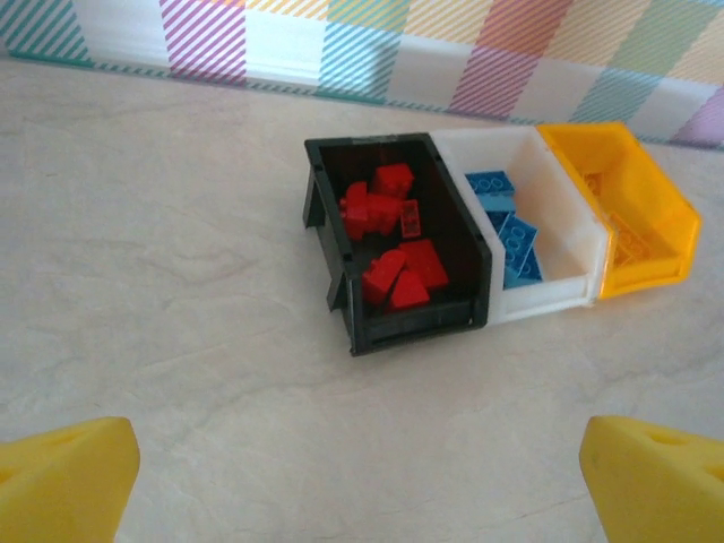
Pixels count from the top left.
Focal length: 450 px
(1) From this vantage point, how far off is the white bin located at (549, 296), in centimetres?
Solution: 38.8 centimetres
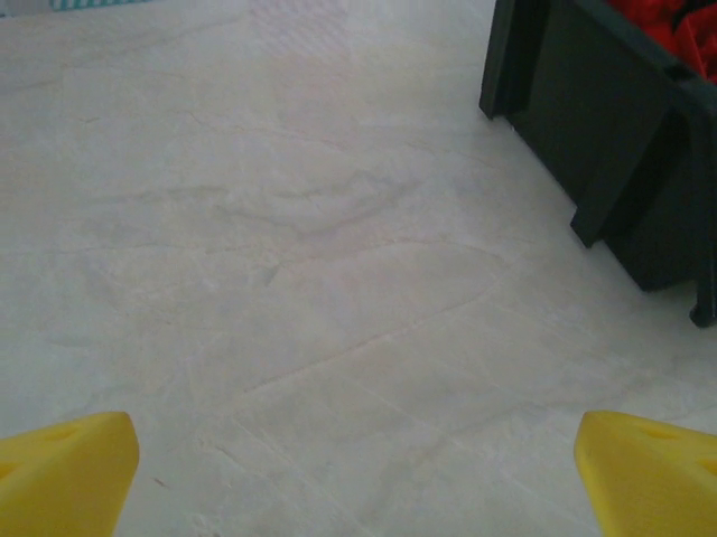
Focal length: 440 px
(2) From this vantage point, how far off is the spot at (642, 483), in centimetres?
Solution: 7.3 centimetres
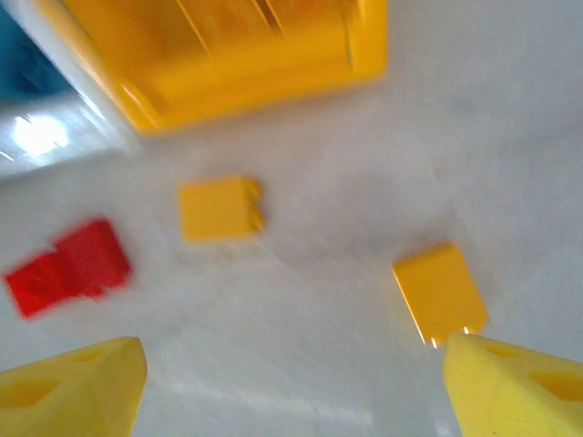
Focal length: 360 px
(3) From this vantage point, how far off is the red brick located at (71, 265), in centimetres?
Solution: 20.6 centimetres
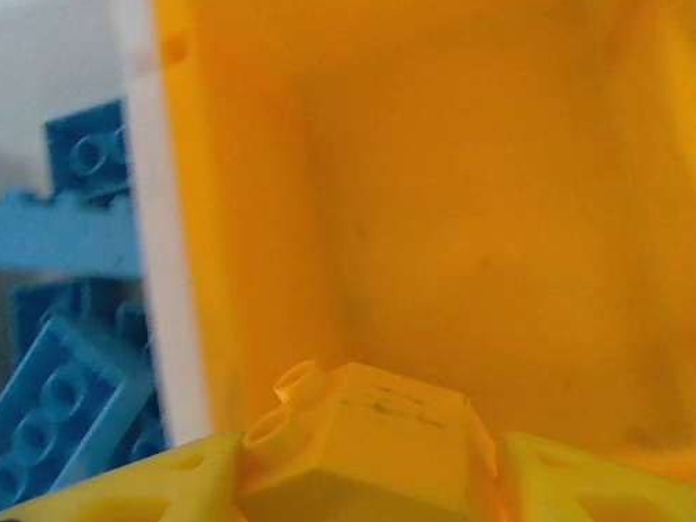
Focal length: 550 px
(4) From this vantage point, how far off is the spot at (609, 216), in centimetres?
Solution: 16.1 centimetres
